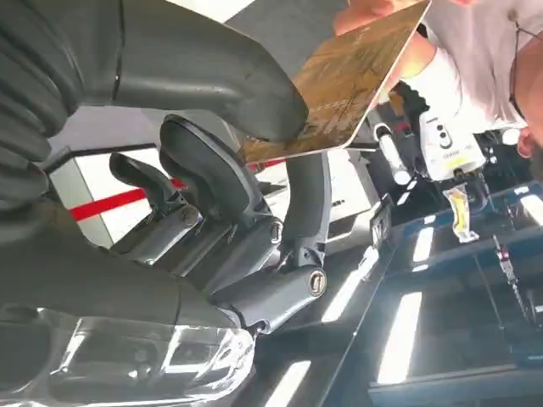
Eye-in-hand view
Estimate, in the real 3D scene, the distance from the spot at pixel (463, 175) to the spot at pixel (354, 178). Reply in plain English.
4.35 m or so.

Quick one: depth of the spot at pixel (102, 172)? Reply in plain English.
3.10 m or so.

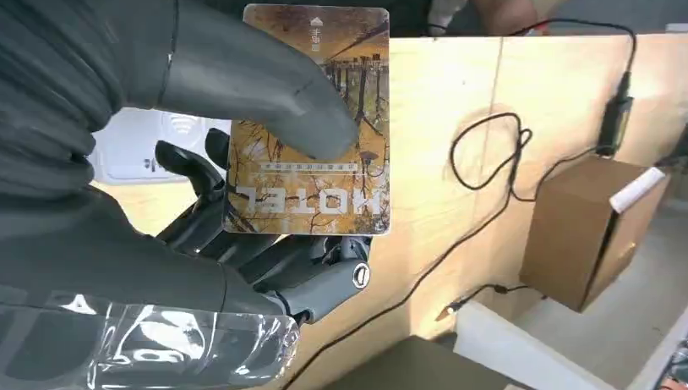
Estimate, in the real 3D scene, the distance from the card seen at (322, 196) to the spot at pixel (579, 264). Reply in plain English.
0.68 m or so.

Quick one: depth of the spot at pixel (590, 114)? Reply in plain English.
0.69 m or so.

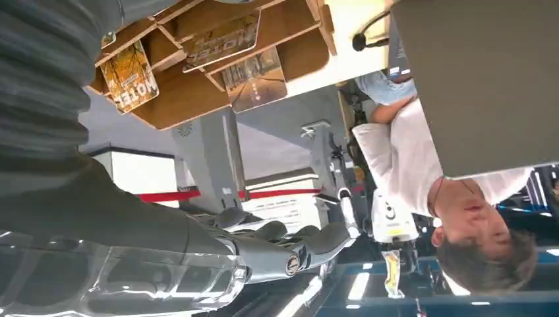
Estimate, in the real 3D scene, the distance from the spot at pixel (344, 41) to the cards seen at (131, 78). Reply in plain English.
0.34 m or so.

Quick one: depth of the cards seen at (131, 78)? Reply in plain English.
0.24 m or so.

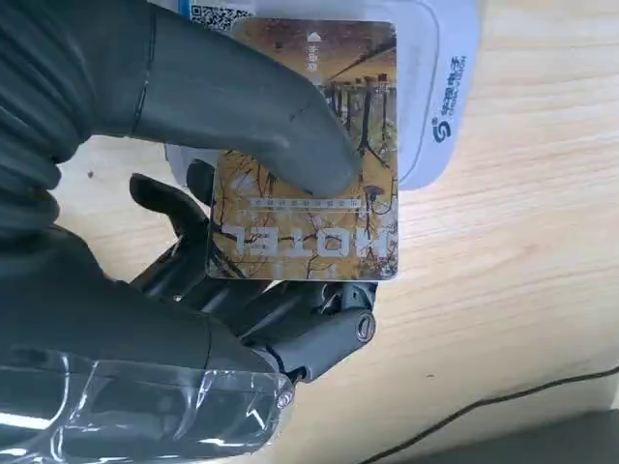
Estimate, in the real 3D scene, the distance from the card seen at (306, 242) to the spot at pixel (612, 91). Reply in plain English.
0.19 m or so.

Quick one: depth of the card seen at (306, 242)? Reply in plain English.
0.12 m or so.

